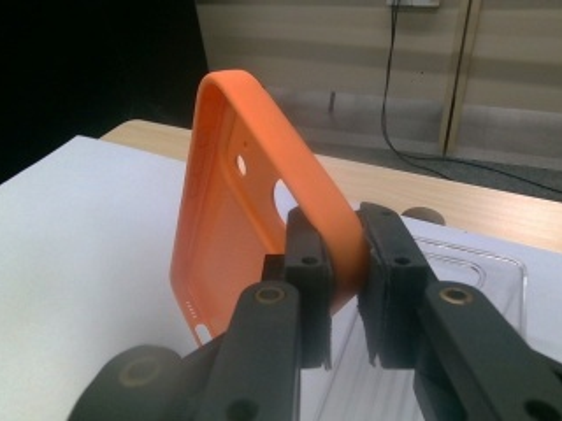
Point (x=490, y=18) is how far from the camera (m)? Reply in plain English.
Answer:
Roughly 1.159 metres.
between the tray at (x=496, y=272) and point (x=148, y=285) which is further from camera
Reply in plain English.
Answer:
Point (x=148, y=285).
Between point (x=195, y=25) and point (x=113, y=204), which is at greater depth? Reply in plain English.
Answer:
Point (x=195, y=25), it's more distant.
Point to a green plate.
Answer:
This image doesn't seem to have a green plate in it.
